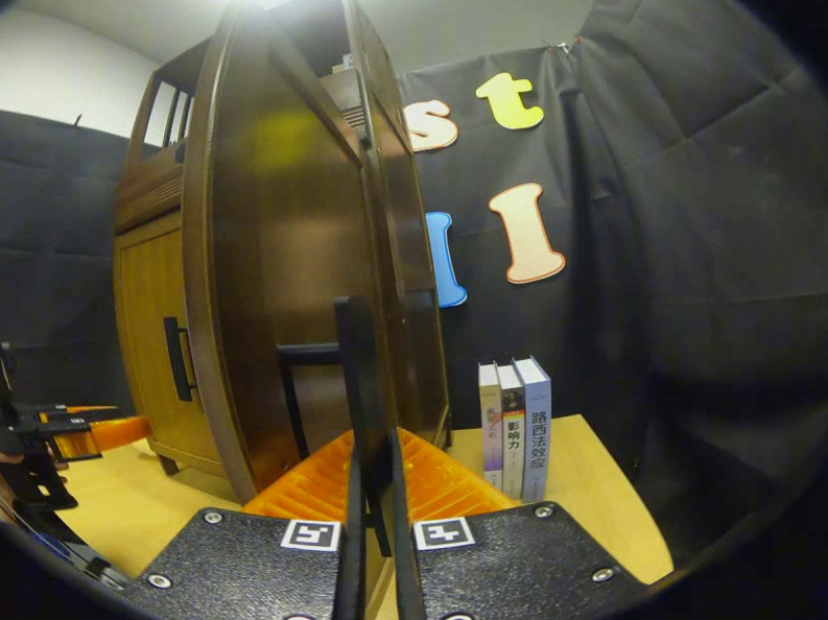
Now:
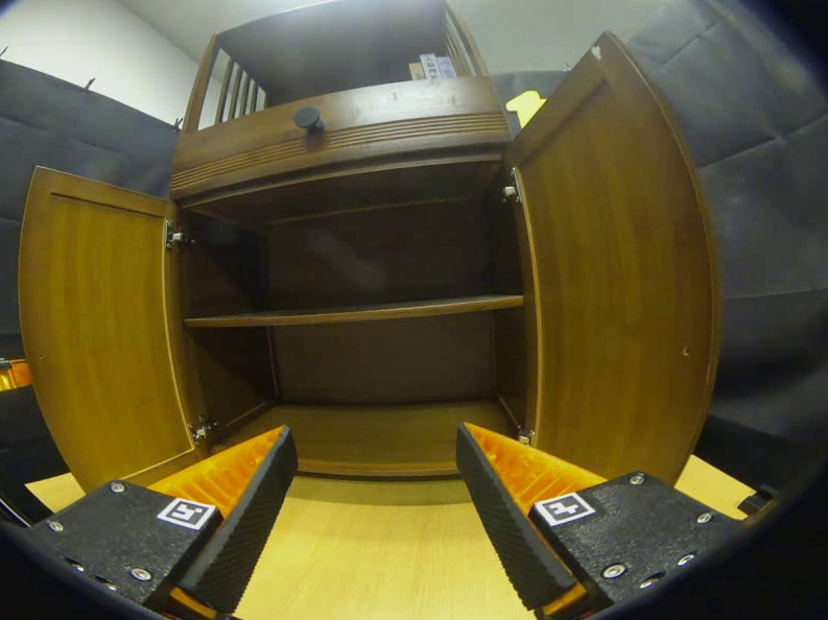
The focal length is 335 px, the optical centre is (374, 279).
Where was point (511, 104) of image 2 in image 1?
[480, 91]
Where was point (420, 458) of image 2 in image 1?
hidden
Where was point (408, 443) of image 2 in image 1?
hidden
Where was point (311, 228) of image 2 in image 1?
hidden
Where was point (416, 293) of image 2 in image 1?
hidden
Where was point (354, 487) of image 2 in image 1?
hidden
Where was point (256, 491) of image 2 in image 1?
on the gripper
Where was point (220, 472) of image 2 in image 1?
on the gripper
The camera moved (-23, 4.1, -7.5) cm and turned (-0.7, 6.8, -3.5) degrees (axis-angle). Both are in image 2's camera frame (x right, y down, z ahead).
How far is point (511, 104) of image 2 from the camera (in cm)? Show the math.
Match in image 1: (480, 91)
Lens distortion: too large to triangulate
Depth by eye ≈ 101.8 cm
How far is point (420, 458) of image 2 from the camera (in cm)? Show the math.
Match in image 1: hidden, so can't triangulate
Depth by eye ≈ 47.3 cm
